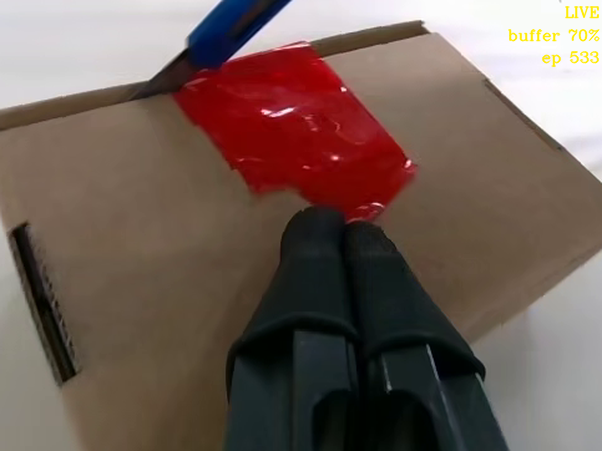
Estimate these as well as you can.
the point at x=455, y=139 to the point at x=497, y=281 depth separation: 3.0 cm
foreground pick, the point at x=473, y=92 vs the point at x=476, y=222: The point at x=476, y=222
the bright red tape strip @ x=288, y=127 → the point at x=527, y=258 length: 7.1 cm
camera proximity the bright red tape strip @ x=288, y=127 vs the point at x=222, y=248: The point at x=222, y=248
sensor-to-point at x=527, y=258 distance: 12.3 cm
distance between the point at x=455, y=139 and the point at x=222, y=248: 8.1 cm
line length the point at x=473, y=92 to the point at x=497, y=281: 7.7 cm
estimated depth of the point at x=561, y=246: 12.7 cm
